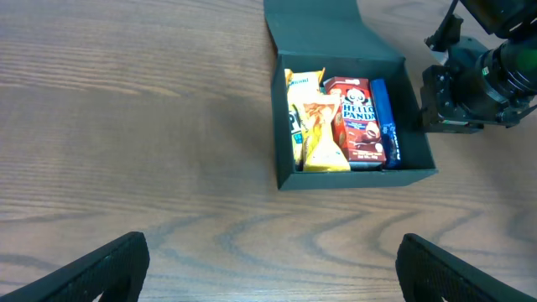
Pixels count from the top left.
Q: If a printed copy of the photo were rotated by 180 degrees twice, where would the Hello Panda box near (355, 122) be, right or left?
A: Right.
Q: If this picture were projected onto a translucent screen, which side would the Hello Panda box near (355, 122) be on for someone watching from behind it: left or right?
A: Left.
